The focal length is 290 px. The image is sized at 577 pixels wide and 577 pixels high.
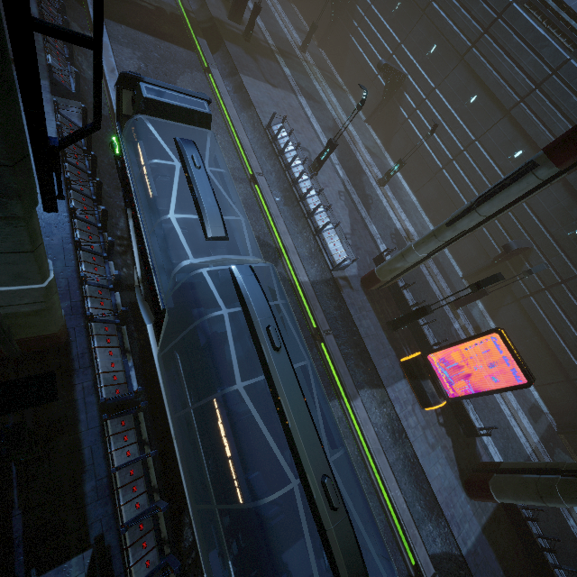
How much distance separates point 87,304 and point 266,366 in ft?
18.8

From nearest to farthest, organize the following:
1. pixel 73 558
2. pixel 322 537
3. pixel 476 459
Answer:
pixel 322 537 → pixel 73 558 → pixel 476 459

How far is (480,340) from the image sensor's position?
2030cm

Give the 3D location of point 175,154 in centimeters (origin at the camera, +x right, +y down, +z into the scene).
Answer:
(-377, -446, 961)

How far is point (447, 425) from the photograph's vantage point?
14.6 metres

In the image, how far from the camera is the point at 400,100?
86.6 feet

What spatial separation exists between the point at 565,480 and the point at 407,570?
6.91 m

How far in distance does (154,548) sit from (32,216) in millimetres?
7812

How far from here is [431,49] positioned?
24000 mm

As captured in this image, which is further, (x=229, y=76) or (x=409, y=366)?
(x=229, y=76)

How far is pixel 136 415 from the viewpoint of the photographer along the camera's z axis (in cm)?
813

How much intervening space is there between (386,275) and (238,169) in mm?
10654

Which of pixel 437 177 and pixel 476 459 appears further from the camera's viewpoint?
pixel 437 177

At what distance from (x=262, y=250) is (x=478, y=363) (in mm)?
15690

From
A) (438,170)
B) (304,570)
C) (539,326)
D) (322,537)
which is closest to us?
(322,537)

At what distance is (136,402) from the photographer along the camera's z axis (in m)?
8.42

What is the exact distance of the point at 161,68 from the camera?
1812cm

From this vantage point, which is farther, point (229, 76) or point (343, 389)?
point (229, 76)

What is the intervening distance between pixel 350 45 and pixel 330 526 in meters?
39.0

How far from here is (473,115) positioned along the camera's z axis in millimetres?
22203

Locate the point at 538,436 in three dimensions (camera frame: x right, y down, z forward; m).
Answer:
(15.87, 9.41, 18.30)

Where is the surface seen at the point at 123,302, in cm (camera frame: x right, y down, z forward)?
(-558, 47, 973)

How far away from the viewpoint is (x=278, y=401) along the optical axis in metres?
5.28
